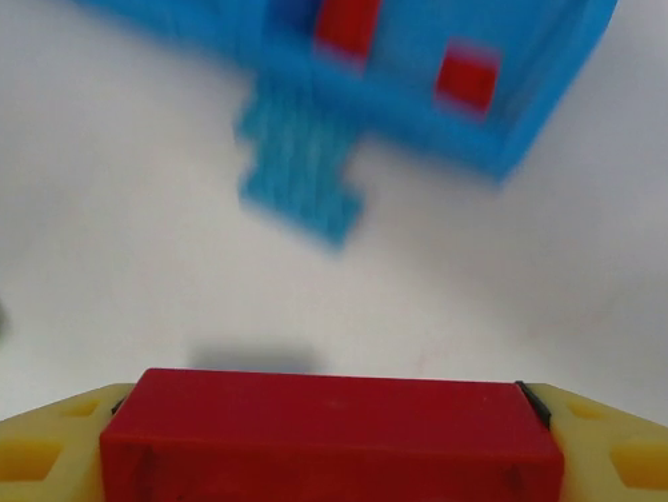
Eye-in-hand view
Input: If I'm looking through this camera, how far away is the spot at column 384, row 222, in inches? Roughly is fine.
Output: About 12 in.
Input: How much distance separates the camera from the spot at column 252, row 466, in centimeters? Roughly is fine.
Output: That's 7 cm.
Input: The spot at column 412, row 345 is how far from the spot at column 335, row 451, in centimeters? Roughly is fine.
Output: About 22 cm.
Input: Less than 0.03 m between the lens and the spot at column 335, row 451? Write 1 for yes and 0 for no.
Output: 0
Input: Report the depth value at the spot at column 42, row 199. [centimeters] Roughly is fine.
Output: Somewhere near 29 cm.
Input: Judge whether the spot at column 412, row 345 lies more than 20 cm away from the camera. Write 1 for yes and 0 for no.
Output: 1
